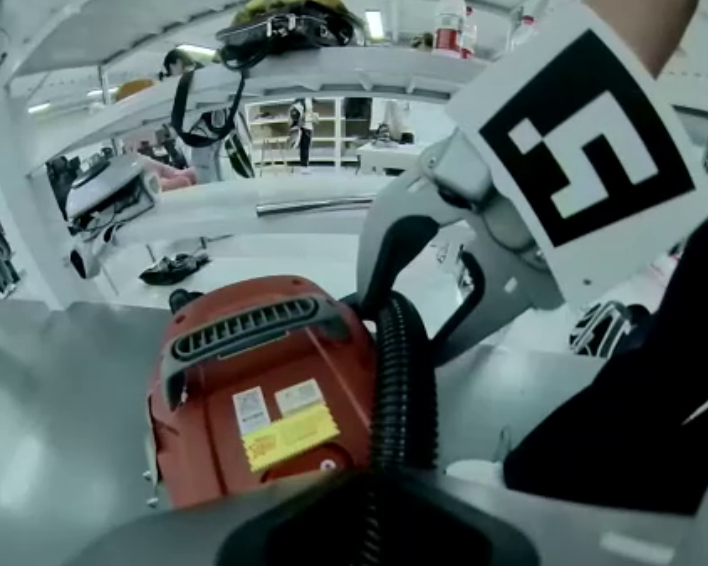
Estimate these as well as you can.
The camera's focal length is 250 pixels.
hey which is further back, the spot at (510, 225) or the spot at (458, 340)
Answer in JSON.

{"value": "spot at (458, 340)"}

How much more depth does the spot at (440, 308) have than the spot at (473, 224) (cm)? A rough figure will do. Answer in JSON.

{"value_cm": 101}

Estimate the camera's range to the spot at (447, 377). Answer in cm. A rough figure will do. Answer in JSON.

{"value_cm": 67}

Tell me if the spot at (344, 294) is nearer to the camera than 60 cm. Answer in JSON.

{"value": false}

